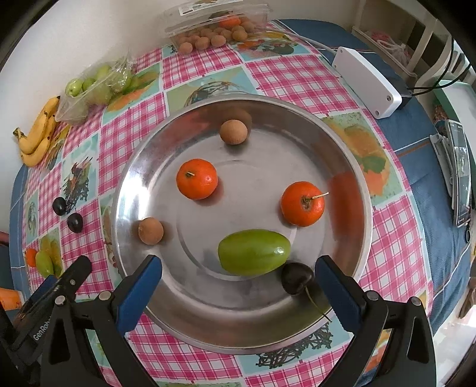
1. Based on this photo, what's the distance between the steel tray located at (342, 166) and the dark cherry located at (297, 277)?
4.1 inches.
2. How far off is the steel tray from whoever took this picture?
5.5 inches.
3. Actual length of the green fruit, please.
2.2 inches.
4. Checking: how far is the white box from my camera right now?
6.0 inches.
